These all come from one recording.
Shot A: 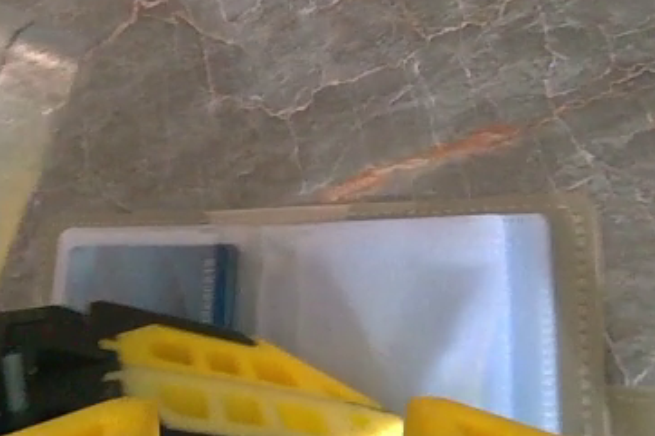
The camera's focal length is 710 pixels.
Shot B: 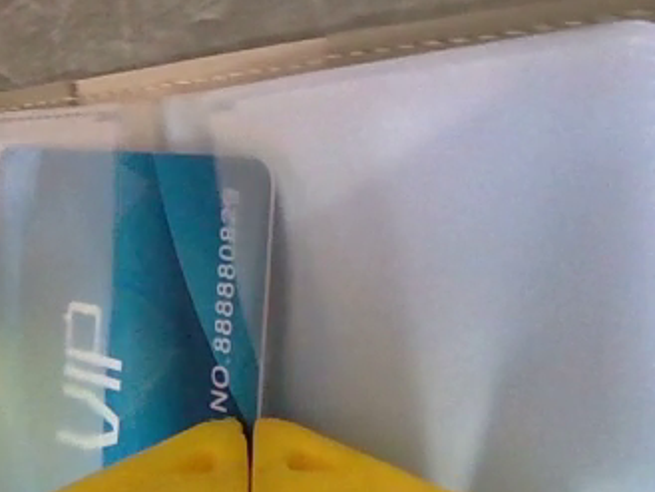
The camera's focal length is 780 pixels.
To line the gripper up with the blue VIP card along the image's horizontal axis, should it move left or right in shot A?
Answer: Left.
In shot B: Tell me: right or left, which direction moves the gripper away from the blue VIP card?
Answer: Right.
